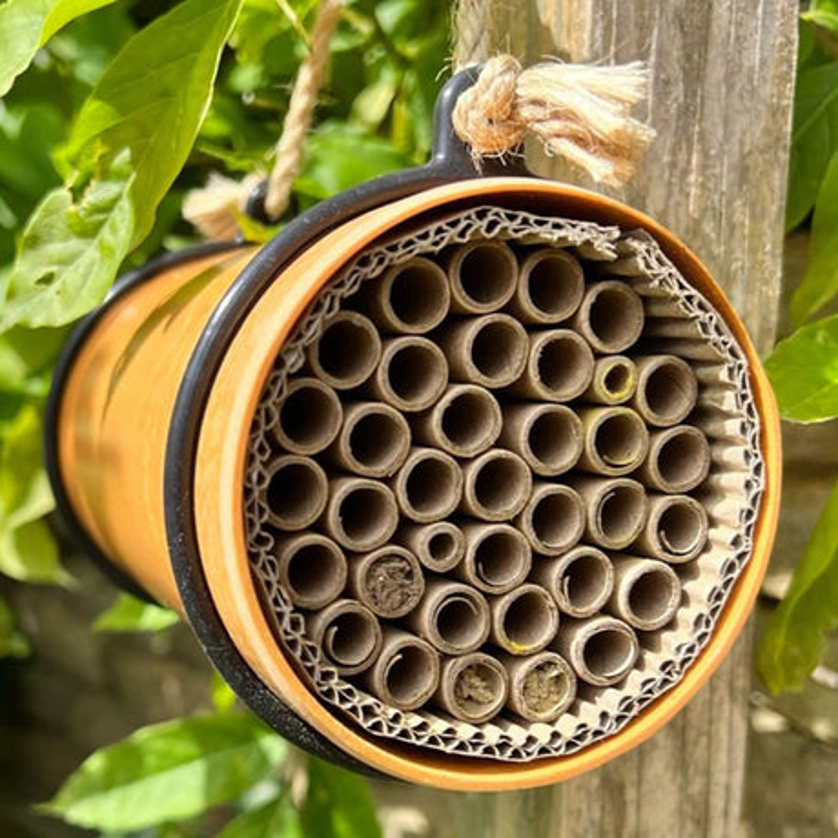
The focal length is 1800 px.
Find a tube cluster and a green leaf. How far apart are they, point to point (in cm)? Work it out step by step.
Tube cluster: at (487, 483), depth ≈ 24.4 cm
Green leaf: at (168, 773), depth ≈ 35.3 cm
Gap in the image plane ≈ 8.4 cm
Depth gap = 35.3 - 24.4 = 10.9 cm
Distance = sqrt(gap in the image plane^2 + depth gap^2) = sqrt(8.4^2 + 10.9^2) = 13.8 cm
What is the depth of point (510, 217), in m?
0.233
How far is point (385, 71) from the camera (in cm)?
35.8
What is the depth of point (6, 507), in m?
0.367
